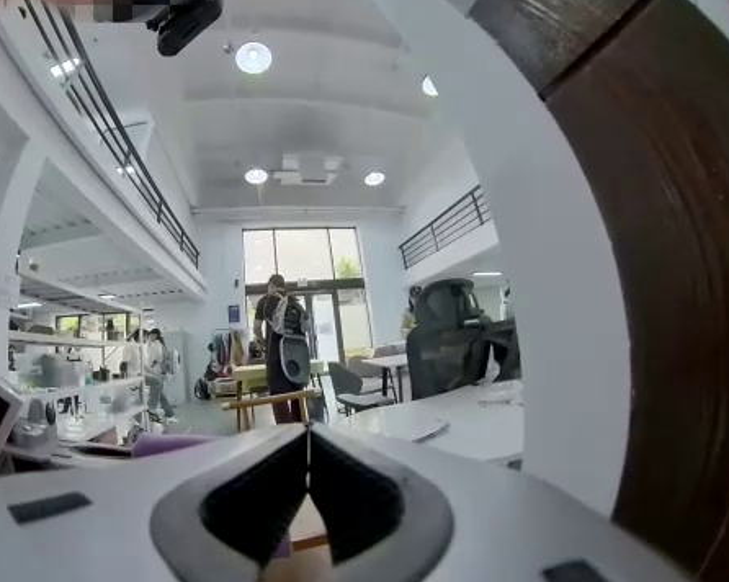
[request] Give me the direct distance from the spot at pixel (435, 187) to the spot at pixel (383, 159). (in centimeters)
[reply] 137.6 centimeters
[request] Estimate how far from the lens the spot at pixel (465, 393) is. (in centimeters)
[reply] 74.3 centimeters
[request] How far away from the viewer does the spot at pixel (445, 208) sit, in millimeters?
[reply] 5225 millimeters
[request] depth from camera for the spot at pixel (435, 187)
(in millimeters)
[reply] 5402 millimeters
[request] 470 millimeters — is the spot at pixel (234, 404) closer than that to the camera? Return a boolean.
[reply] false
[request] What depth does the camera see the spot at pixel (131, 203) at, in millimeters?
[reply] 1744 millimeters
